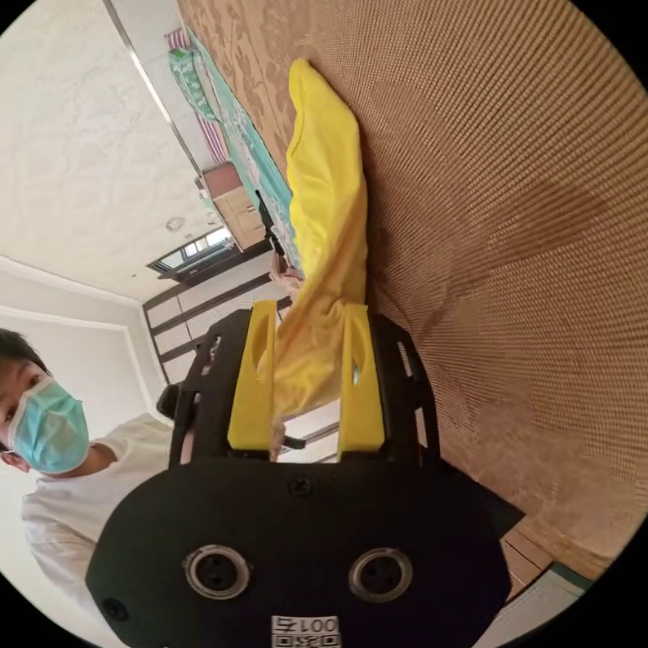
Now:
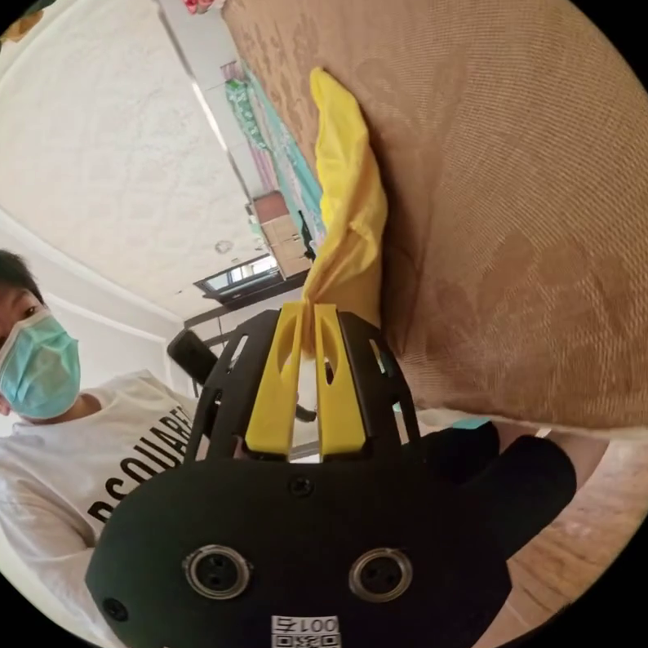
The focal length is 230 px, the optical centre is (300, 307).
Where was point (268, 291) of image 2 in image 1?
[224, 264]
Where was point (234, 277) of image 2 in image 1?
[189, 252]
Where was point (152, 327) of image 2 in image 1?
[108, 317]
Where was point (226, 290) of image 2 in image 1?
[182, 267]
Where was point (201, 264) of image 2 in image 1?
[153, 245]
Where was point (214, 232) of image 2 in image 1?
[163, 210]
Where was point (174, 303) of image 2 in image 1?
[128, 287]
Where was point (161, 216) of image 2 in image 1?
[105, 202]
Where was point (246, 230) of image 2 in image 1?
[197, 205]
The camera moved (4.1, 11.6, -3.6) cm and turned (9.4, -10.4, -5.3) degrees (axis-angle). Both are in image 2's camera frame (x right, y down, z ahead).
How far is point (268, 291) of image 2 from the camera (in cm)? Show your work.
Match in image 1: (224, 264)
Lens distortion: small
Corrected for the turn = (224, 264) rotated by (-9.4, 10.4, 5.3) degrees = (271, 299)
Shift in y = 299 − 291 = 8 px, too small to triangulate
Depth ≈ 461.5 cm
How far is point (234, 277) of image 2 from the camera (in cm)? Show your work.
Match in image 1: (189, 252)
Lens distortion: too large to triangulate
Depth ≈ 406.2 cm
